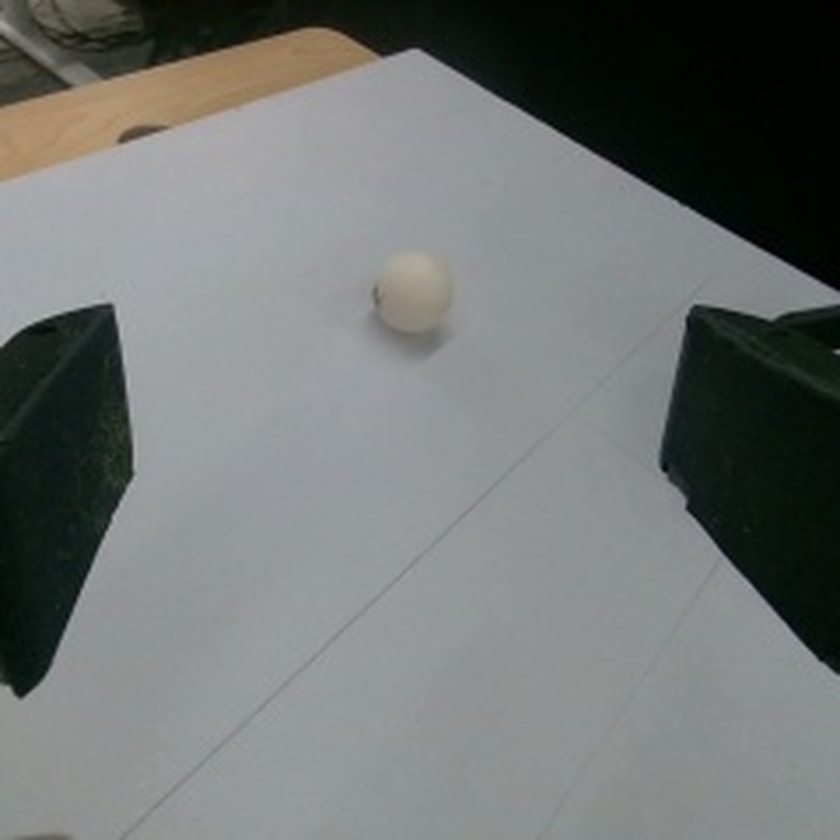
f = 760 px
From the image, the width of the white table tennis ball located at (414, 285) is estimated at 3.7 cm.
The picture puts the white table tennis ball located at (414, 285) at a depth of 36.2 cm.
